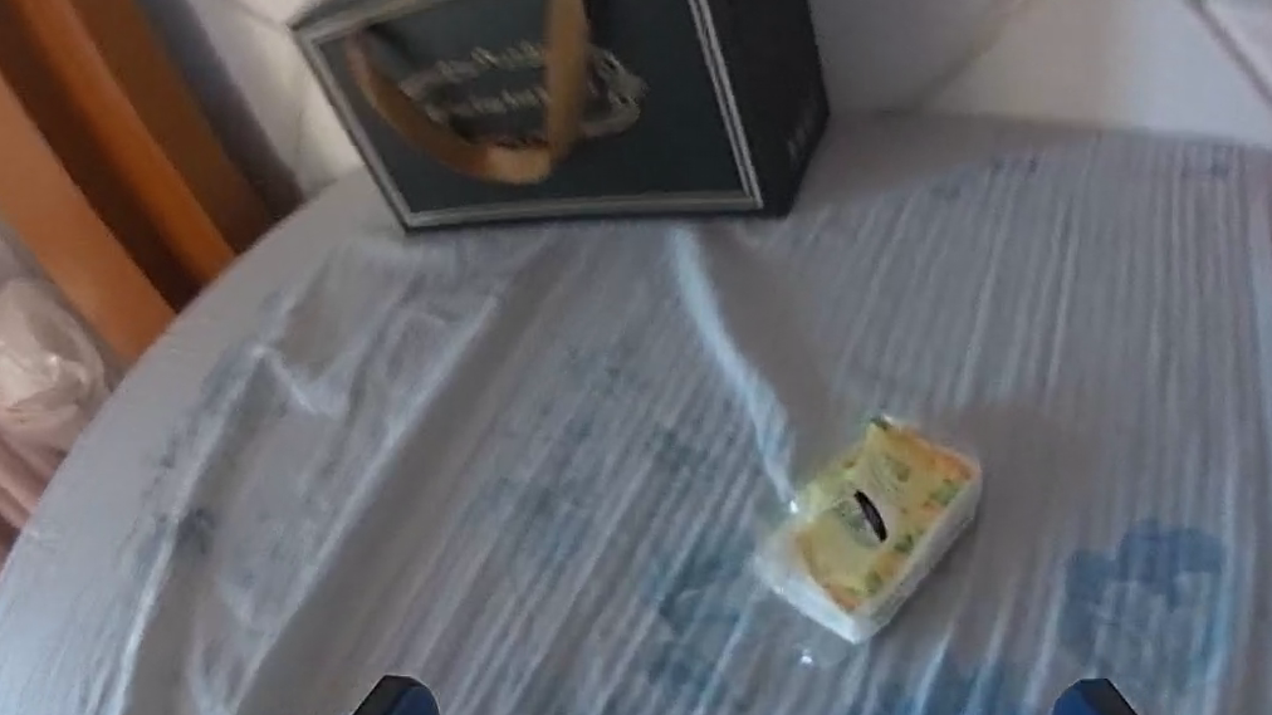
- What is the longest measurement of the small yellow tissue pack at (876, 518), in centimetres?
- 7.3 centimetres
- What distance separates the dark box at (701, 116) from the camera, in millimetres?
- 343 millimetres
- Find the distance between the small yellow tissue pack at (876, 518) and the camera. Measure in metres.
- 0.252 metres
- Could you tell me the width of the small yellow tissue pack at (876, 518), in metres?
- 0.049 metres
